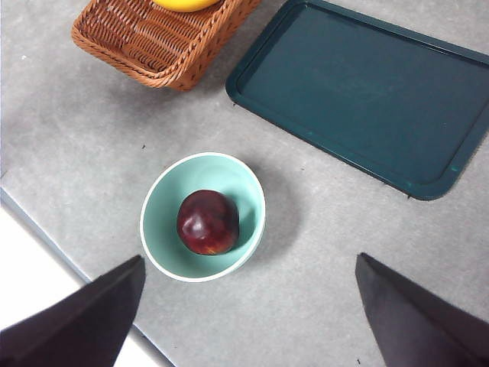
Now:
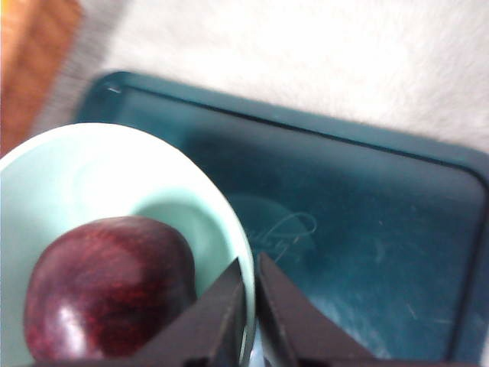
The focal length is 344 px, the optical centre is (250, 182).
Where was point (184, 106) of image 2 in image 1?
[341, 20]
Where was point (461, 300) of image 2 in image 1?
[472, 125]
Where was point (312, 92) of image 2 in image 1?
[417, 25]
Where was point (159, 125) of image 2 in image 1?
[324, 27]
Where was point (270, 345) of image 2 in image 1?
on the gripper
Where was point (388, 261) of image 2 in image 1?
[438, 105]
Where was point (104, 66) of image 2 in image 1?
out of view
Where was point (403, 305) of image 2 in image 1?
[441, 125]
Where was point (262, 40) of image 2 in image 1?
out of view
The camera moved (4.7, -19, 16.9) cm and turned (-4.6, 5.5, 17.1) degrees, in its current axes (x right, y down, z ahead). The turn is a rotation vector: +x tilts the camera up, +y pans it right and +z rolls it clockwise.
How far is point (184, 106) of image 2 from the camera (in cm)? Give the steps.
In image 1: (341, 20)
Lens distortion: small
With the camera's turn undone = (341, 20) rotated by (4.6, -5.5, -17.1) degrees = (253, -28)
Disparity in y = -28 - 106 = -134 px
Pixels from centre = -28 - 182 = -210 px
Depth = (focal length * move down - pixels from centre * move ahead) / disparity = (344 * (-19) - (-210) * 16.9) / (-134) = (-6536 - (-3549)) / (-134) = -2987 / (-134) = 22.3 cm
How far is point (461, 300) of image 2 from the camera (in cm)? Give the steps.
In image 1: (472, 125)
Lens distortion: small
With the camera's turn undone = (472, 125) rotated by (4.6, -5.5, -17.1) degrees = (404, 44)
Disparity in y = 44 - 300 = -256 px
Pixels from centre = 44 - 182 = -138 px
Depth = (focal length * move down - pixels from centre * move ahead) / disparity = (344 * (-19) - (-138) * 16.9) / (-256) = (-6536 - (-2332.2)) / (-256) = -4203.8 / (-256) = 16.4 cm
